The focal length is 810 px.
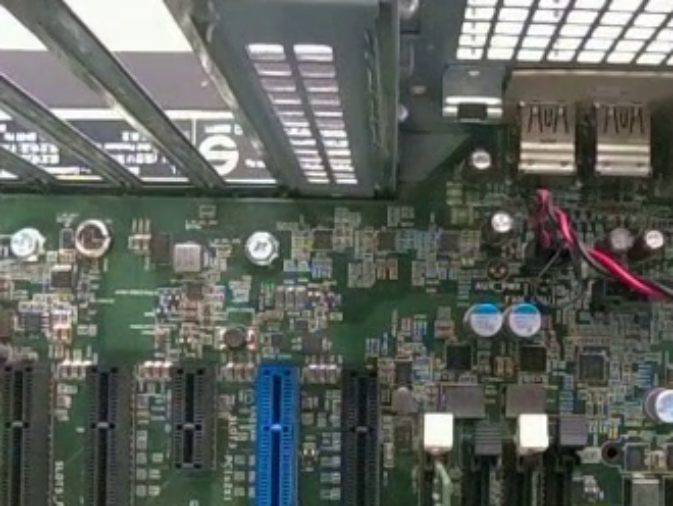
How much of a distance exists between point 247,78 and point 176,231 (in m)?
0.090

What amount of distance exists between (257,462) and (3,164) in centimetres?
8.9

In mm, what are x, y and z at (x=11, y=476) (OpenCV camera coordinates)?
(-79, 54, 196)

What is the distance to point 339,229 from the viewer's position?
20.6cm

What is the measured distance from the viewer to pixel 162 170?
190 mm

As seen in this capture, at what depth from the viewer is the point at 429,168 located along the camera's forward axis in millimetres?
206

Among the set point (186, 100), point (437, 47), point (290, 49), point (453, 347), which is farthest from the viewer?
point (453, 347)

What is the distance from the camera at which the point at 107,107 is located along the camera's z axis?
147mm

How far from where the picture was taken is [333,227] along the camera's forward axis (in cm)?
20.7

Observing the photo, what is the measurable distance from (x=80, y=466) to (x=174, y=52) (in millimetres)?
121

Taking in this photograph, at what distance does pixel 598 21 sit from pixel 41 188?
13.8cm

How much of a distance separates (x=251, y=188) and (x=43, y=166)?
1.85 inches

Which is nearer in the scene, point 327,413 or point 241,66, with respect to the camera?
point 241,66

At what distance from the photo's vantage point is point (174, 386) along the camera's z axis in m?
0.199

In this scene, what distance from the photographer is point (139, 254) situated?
0.686 ft

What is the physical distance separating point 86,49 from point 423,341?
10.9 centimetres

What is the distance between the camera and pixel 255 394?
0.199m

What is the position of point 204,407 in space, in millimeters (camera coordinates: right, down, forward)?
(-32, 38, 198)

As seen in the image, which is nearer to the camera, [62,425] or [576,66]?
[576,66]

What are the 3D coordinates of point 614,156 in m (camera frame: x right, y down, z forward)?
(0.066, -0.023, 0.188)

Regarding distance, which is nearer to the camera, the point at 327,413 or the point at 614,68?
the point at 614,68

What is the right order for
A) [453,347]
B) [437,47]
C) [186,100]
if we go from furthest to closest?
[453,347] → [437,47] → [186,100]

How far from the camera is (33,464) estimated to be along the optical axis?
198 millimetres
